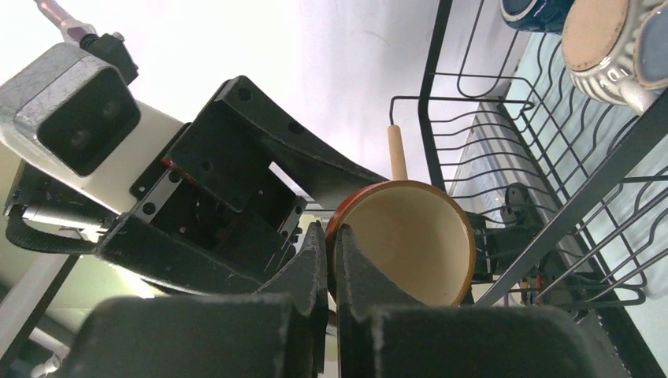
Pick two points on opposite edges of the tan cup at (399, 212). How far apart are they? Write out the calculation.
Physical size ≈ 5.5 cm
Endpoints: (346, 200), (471, 229)
Size in pixels = sqrt((471 - 346)^2 + (229 - 200)^2) = 128 px
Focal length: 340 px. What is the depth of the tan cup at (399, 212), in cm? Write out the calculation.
Distance from the camera = focal length * physical size / size in pixels = 340 * 5.5 / 128 = 14.6 cm
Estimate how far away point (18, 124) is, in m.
0.129
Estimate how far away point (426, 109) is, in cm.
47.8
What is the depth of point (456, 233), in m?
0.147
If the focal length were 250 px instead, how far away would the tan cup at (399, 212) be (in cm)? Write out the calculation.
Distance from the camera = focal length * physical size / size in pixels = 250 * 5.5 / 128 = 10.7 cm
